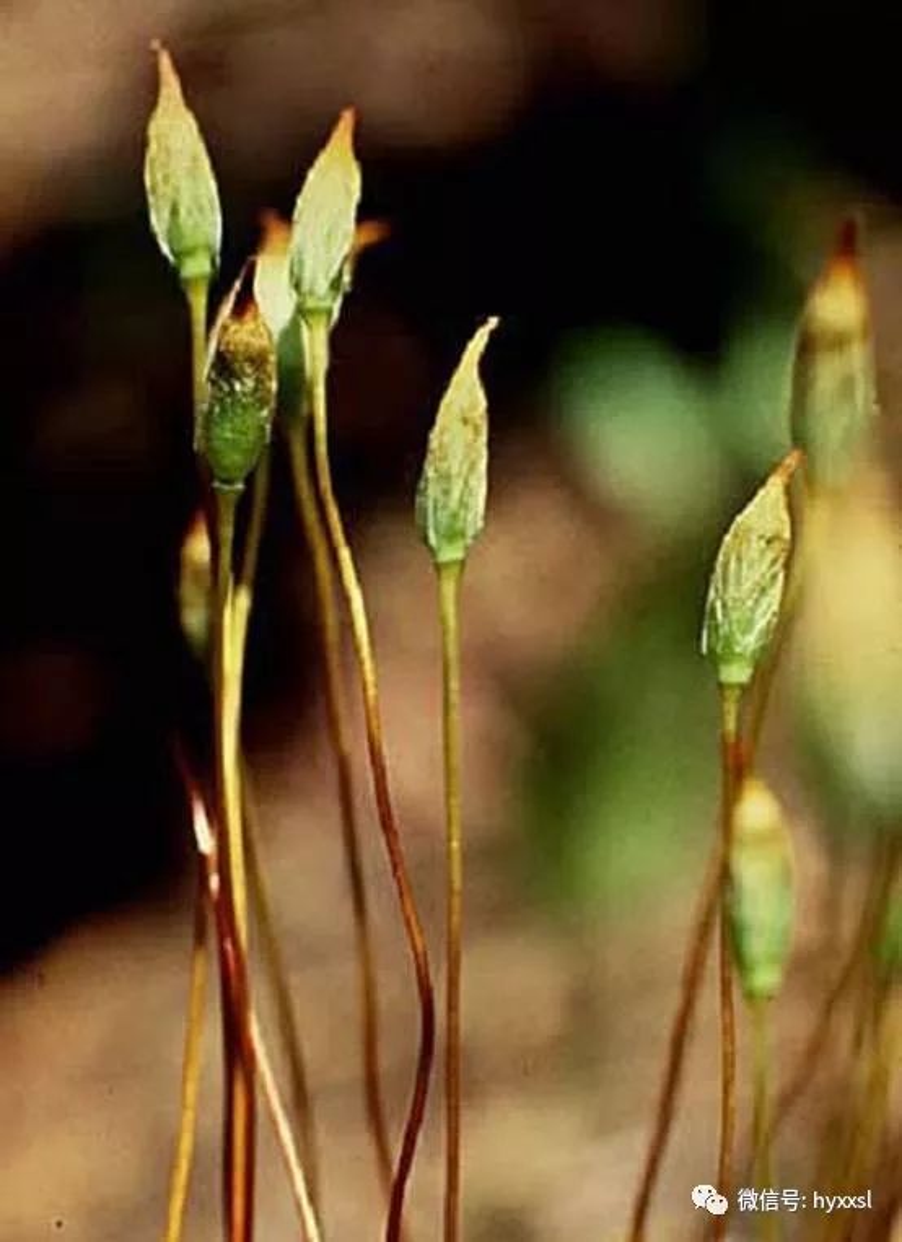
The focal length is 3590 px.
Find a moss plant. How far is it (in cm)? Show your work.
Position in the image: (329, 661)
Endpoints: (272, 214), (386, 1190)
Size in the image = √((386 − 272)² + (1190 − 214)²) = 983 px
Real size ≈ 2.3 cm
Depth = focal length × real size / size in the image = 3590 × 2.3 / 983 = 8.4 cm
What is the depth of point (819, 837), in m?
0.08
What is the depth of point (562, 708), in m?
0.09
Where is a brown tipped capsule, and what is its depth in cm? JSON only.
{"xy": [836, 368], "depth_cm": 7.9}
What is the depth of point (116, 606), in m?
0.09
